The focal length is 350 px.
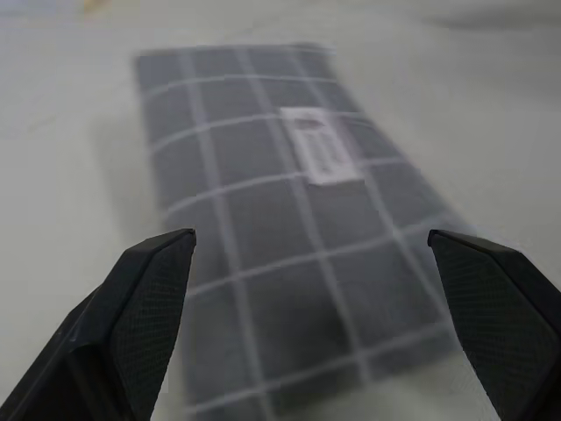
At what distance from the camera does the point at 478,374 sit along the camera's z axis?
79 mm

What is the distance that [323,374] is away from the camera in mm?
112

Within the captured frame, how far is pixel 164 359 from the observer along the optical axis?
0.078 meters

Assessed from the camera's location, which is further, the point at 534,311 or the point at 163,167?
the point at 163,167

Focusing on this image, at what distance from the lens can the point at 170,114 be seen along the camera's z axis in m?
0.195

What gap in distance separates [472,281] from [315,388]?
0.199 ft

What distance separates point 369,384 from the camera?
110 mm

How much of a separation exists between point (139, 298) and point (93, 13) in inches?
18.79

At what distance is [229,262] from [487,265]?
0.087 meters

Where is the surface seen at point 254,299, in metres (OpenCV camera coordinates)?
(-0.009, 0.031, 0.125)

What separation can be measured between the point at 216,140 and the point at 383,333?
0.115 m

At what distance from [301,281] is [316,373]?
3.1 cm

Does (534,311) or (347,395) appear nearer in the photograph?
(534,311)

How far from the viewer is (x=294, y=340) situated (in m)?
0.116

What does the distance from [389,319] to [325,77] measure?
166mm

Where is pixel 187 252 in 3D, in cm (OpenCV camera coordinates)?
(-2.6, 1.1, 9.7)

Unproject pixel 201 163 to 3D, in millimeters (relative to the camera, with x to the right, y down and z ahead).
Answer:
(-38, -23, 165)

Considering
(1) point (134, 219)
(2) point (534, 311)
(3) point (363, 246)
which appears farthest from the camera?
(1) point (134, 219)

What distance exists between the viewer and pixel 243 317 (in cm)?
12.2

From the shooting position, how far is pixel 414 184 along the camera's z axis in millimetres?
163

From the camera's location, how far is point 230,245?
0.451 ft

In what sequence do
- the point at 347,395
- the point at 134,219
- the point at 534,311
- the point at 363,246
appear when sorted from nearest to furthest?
the point at 534,311 → the point at 347,395 → the point at 363,246 → the point at 134,219

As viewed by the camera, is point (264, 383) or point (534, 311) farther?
point (264, 383)
